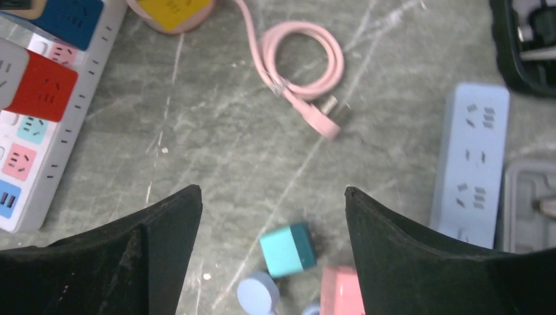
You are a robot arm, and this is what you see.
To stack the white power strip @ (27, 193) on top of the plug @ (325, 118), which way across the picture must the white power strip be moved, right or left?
right
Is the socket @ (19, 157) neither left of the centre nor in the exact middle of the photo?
no
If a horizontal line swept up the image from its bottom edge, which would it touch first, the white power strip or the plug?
the white power strip
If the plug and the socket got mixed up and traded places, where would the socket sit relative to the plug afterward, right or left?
right
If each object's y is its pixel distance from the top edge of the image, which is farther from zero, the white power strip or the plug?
the white power strip
